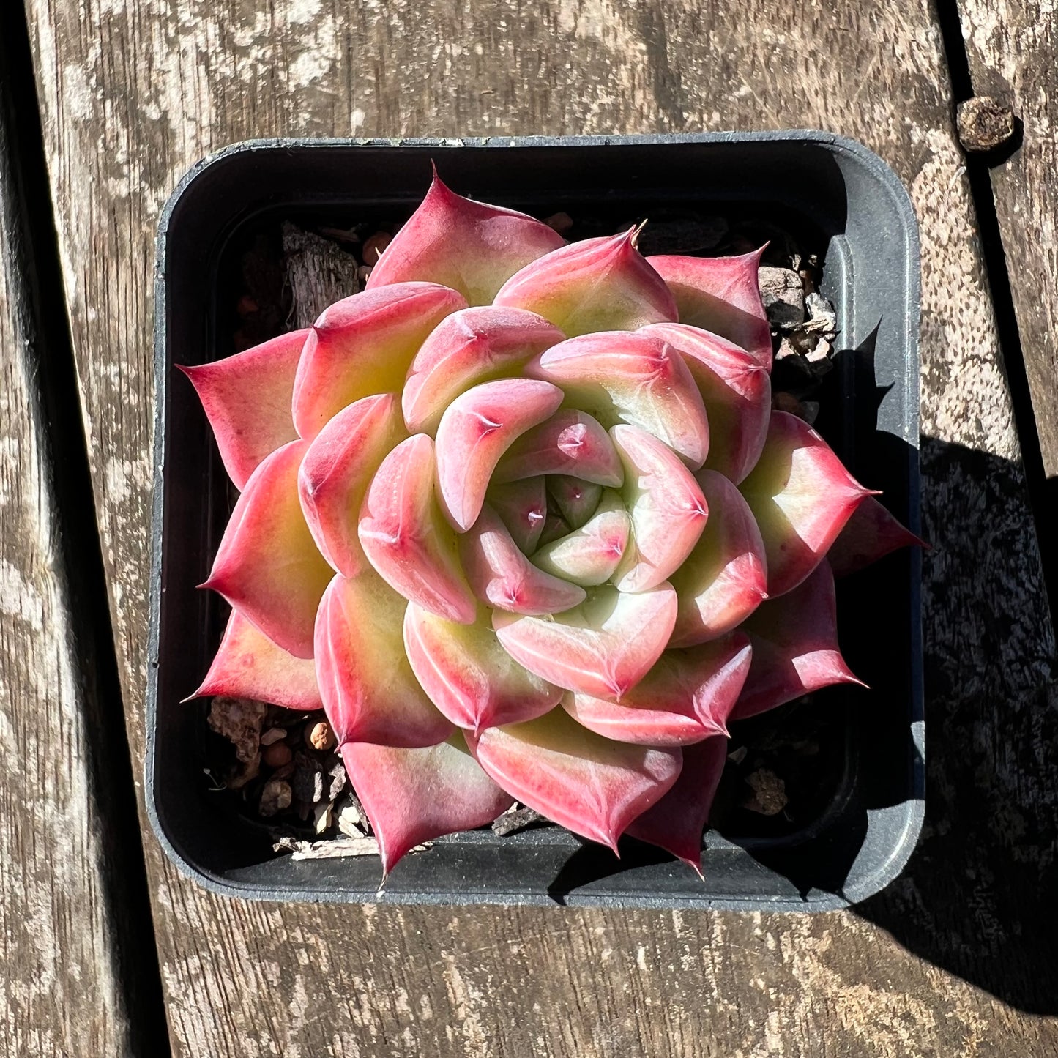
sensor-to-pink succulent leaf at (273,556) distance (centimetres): 14
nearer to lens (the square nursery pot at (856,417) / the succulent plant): succulent plant
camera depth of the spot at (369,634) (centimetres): 14
